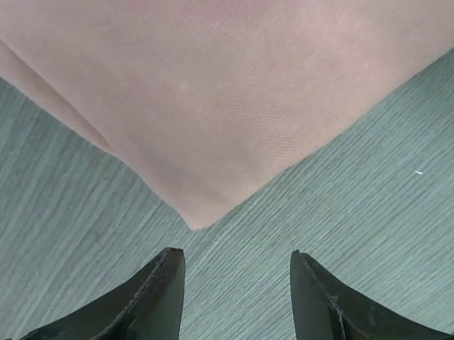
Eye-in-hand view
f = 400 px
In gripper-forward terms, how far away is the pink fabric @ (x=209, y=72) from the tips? 48 mm
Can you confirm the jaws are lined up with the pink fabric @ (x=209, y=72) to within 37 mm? no
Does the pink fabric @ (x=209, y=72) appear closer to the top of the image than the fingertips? yes
